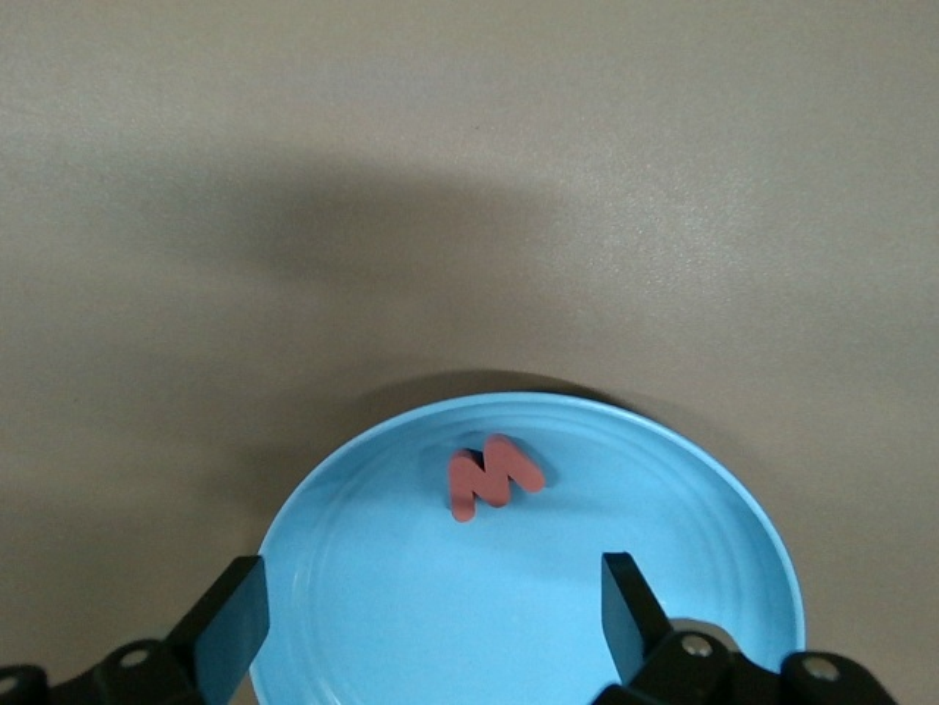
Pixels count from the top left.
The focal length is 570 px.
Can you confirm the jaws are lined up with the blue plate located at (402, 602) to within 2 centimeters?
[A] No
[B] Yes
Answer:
A
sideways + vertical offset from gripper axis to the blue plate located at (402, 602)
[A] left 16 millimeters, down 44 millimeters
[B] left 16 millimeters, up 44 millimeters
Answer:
A
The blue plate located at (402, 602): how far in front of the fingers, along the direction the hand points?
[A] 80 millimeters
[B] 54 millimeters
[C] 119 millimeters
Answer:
B
